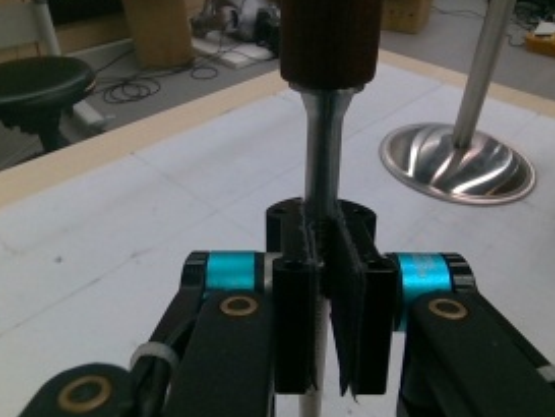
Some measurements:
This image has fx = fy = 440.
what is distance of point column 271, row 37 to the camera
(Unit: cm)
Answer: 239.1 cm
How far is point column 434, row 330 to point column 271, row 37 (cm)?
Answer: 251.0 cm
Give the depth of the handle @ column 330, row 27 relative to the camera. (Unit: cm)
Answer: 8.0 cm
